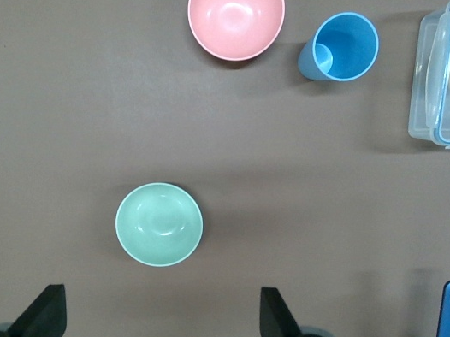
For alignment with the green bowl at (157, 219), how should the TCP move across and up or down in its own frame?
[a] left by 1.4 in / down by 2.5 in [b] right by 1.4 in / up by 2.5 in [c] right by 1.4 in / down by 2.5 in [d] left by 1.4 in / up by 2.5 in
a
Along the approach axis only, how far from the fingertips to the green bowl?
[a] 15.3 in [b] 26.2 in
a
